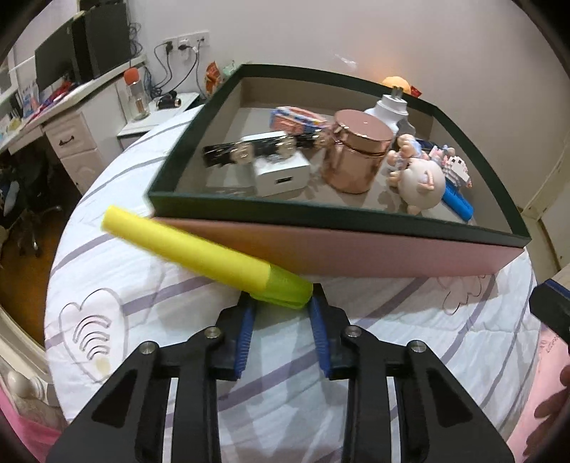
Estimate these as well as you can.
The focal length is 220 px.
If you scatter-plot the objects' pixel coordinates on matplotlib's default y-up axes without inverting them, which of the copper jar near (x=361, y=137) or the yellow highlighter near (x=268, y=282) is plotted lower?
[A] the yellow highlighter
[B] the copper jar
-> B
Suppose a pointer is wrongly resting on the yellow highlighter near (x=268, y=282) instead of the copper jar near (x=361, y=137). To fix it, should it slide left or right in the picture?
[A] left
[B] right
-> B
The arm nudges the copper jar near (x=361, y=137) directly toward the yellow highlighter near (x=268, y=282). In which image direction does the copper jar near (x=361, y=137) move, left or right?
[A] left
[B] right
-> A
